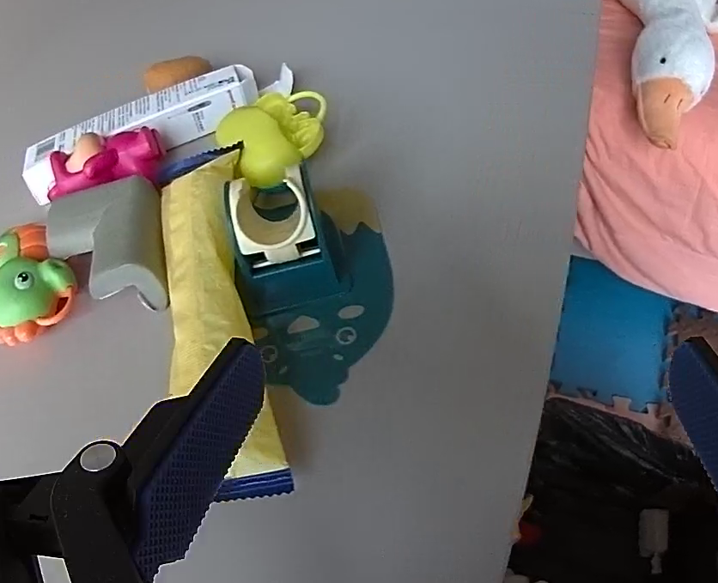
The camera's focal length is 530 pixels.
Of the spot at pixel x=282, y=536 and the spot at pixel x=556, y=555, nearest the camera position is the spot at pixel x=282, y=536.
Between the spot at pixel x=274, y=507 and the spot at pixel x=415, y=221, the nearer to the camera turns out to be the spot at pixel x=274, y=507.
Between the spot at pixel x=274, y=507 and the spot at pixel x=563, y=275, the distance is 5.6 inches.
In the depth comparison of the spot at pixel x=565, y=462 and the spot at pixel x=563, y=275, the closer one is the spot at pixel x=563, y=275.
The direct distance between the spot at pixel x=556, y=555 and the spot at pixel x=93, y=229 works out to 30.9 inches.
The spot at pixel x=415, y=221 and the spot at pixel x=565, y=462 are 25.3 inches apart.
